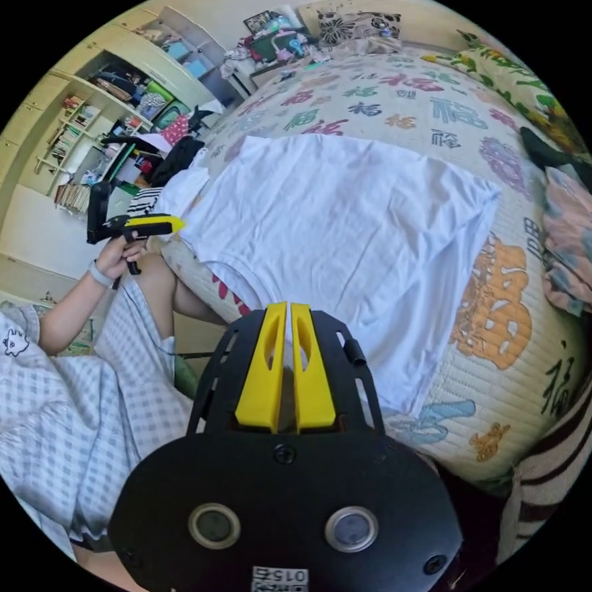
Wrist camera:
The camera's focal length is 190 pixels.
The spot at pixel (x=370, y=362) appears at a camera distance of 19.8 cm.
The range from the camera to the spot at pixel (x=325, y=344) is 8.7 cm.
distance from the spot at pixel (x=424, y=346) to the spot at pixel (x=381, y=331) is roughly 5.2 cm
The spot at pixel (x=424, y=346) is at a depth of 17.7 cm.
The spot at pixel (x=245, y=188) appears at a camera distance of 38.4 cm.
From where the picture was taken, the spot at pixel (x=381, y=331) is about 20.2 cm away.
